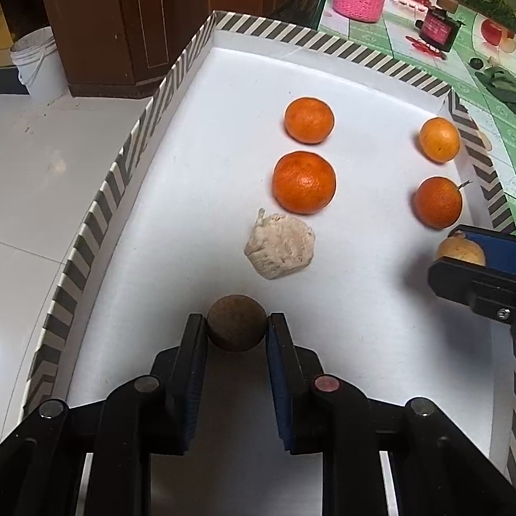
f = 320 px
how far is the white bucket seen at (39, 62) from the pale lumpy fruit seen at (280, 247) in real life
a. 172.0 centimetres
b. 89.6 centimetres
a. 172.0 centimetres
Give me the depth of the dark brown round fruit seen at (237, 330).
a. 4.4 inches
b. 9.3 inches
a. 4.4 inches
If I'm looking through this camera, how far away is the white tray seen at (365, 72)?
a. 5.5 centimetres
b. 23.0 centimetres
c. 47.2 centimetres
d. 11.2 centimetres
b. 23.0 centimetres
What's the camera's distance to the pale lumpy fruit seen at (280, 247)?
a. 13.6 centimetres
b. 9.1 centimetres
a. 13.6 centimetres
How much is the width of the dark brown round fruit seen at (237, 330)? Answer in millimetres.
22 millimetres.
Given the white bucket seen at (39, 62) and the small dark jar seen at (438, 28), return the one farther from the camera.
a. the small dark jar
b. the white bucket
b. the white bucket
